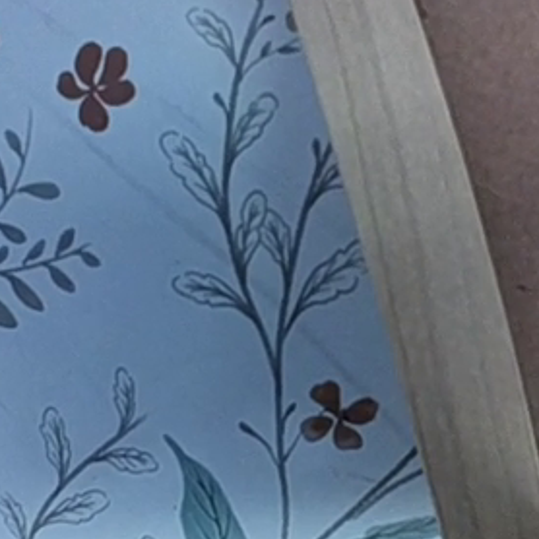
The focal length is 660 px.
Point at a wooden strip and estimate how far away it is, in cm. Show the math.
Location: (377, 80)
Edges: (371, 267), (483, 235)
Apparent size = sqrt((483 - 371)^2 + (267 - 235)^2) = 116 px
Actual size: about 1.7 cm
Depth = focal length * actual size / apparent size = 660 * 1.7 / 116 = 9.7 cm
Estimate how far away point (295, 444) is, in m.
0.12
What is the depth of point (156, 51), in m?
0.12
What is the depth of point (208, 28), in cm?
11.9
